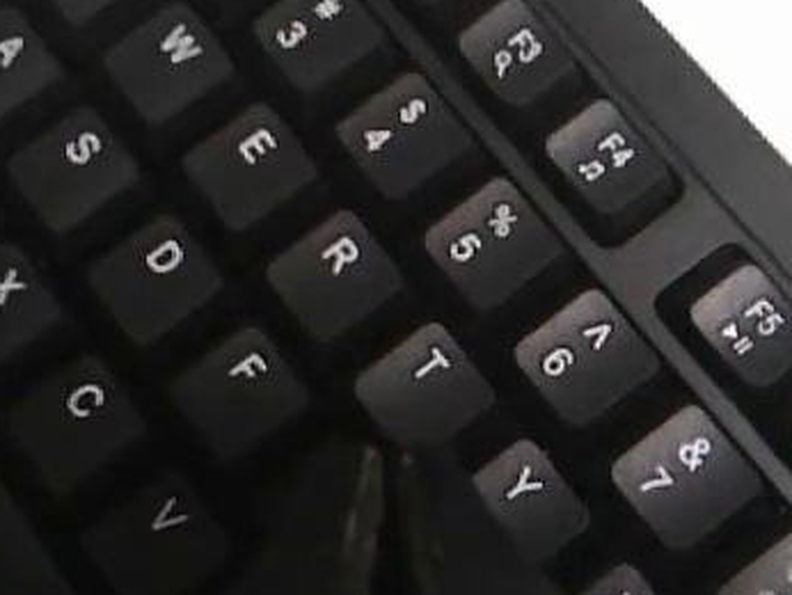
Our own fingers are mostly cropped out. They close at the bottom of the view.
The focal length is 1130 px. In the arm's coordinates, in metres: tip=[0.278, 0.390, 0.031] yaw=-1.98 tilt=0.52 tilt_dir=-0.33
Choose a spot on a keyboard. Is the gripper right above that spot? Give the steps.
Keyboard: pixel (133, 131)
Where the gripper would land: (385, 564)
Offset right in the picture ≈ -0.035 m
Offset up in the picture ≈ 0.057 m
Picture right, in the arm's axes = (cos(yaw), sin(yaw)) = (cos(-1.98), sin(-1.98)) = (-0.398, -0.917)
Picture up, in the arm's axes = (-sin(yaw), cos(yaw)) = (0.917, -0.398)
Move = offset right × picture right + offset up × picture up = -0.035 × (-0.398, -0.917) + 0.057 × (0.917, -0.398) = (0.066, 0.009) m
Target = tip + move = (0.278, 0.390) + (0.066, 0.009) = (0.344, 0.399) m
Length of the move = √(0.066² + 0.009²) = 0.067 m
Lined up (within 0.02 m)? 0.067 ≥ 0.02, so no
